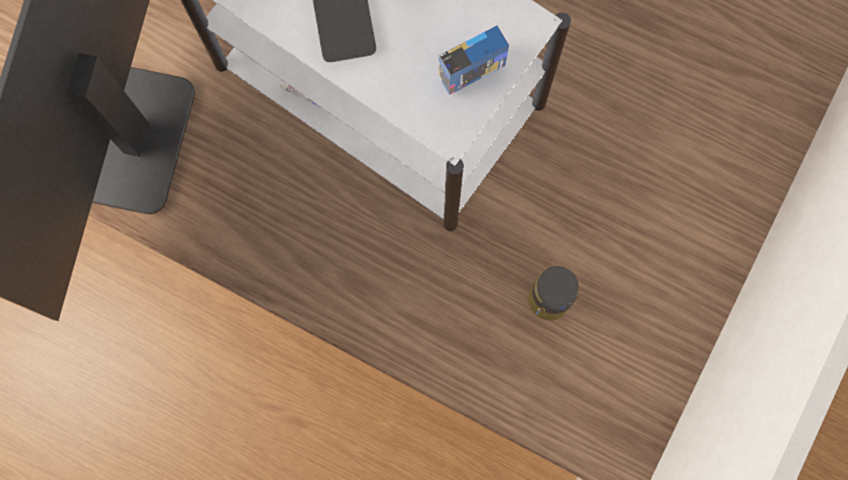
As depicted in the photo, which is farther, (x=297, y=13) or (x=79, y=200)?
(x=79, y=200)

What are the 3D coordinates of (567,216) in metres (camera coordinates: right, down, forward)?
(0.215, -0.035, 1.665)

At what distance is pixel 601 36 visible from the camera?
1726mm

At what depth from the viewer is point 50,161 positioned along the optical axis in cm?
141.3

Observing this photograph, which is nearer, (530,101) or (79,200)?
(79,200)

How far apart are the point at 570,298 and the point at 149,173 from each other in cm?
65.8

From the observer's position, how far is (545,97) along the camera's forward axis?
1.65 meters

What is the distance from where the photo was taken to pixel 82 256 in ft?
8.26

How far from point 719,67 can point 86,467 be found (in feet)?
5.17

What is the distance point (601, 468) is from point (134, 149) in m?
0.82

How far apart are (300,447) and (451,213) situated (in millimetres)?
1045

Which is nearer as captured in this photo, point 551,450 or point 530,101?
point 551,450

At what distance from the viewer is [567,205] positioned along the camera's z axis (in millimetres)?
1669

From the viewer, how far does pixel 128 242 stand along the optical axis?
2.52 meters

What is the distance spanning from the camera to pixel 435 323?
5.354ft

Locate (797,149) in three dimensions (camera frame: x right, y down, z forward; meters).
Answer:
(0.566, -0.137, 1.685)

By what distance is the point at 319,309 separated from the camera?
1.64m
